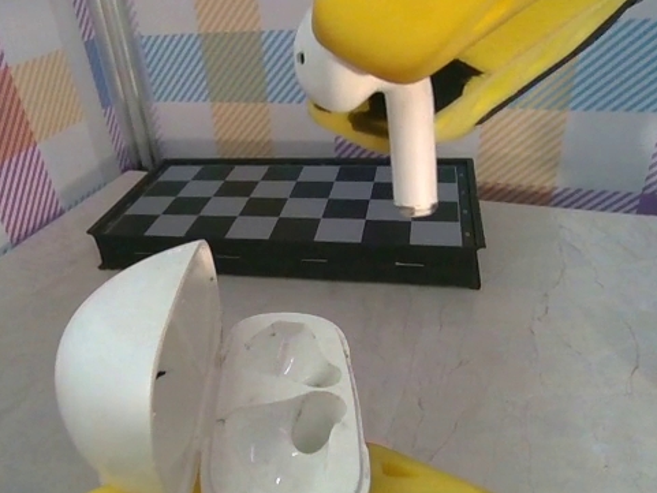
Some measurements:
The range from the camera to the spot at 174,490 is 0.06 m.
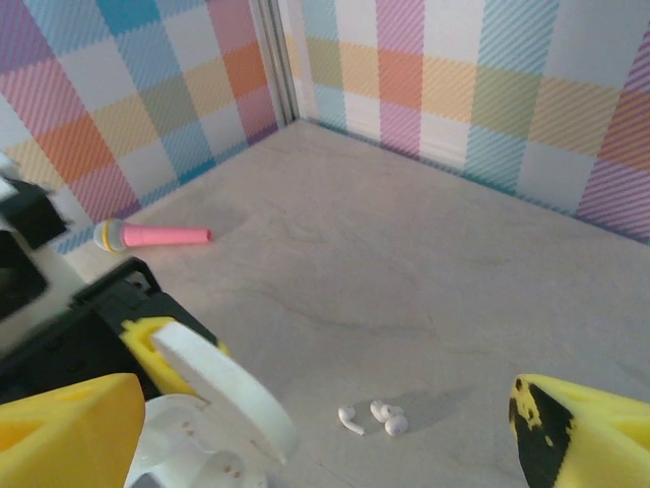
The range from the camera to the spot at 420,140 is 0.69 m.
